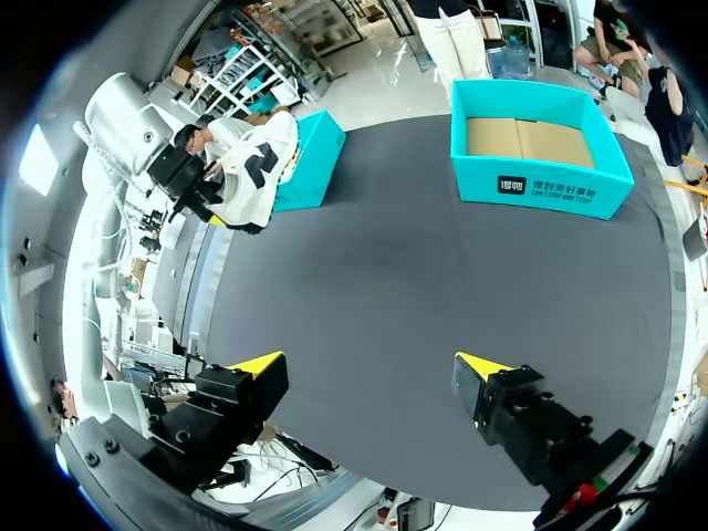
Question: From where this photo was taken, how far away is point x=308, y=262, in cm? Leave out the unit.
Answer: 61.4

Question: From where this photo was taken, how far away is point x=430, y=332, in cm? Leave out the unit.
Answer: 42.3

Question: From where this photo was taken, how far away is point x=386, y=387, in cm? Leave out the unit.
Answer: 42.7

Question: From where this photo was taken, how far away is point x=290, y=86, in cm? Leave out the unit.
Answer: 239.6

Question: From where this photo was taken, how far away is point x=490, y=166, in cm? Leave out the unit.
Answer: 33.4

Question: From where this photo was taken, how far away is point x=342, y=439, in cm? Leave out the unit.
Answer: 42.9

